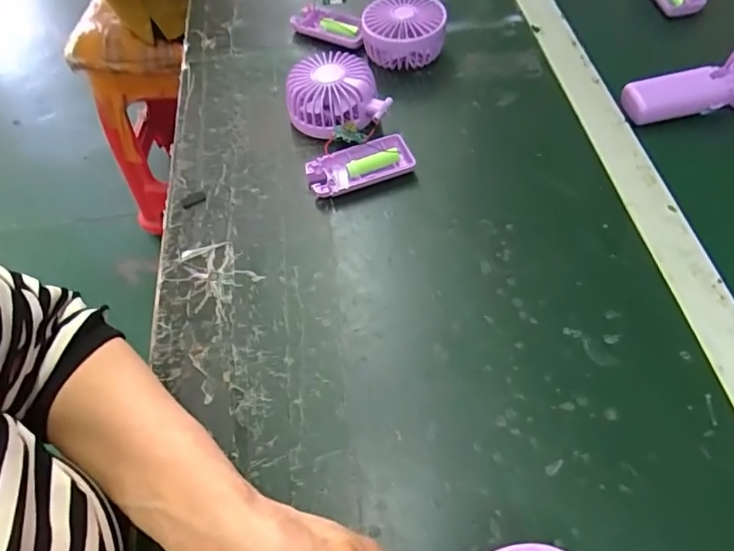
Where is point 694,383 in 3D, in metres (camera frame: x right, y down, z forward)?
(0.221, 0.073, 0.342)

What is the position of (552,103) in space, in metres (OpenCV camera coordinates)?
(0.181, -0.168, 0.494)

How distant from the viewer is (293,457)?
0.330 metres

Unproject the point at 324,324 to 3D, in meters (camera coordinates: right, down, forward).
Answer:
(-0.033, 0.038, 0.383)

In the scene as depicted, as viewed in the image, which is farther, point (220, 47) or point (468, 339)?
point (220, 47)

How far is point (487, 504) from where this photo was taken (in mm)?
308

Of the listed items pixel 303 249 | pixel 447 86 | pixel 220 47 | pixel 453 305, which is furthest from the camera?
pixel 220 47

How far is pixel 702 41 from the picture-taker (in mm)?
874

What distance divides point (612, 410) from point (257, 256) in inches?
11.42

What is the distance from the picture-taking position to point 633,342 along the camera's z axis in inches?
14.14

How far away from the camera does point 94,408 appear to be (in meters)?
0.284

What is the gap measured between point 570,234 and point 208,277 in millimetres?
300

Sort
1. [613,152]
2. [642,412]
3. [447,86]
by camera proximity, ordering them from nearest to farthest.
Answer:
[642,412] → [613,152] → [447,86]

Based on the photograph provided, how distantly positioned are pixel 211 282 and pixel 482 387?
228mm

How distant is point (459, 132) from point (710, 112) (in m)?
0.249

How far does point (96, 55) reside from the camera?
0.969 metres

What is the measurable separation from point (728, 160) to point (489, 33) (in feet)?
0.939

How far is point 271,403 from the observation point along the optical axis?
1.152ft

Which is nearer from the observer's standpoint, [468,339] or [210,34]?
[468,339]

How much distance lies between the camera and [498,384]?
0.348 meters

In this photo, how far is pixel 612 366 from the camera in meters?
0.352

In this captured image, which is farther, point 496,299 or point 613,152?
point 613,152

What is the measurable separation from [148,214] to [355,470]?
1.170 m
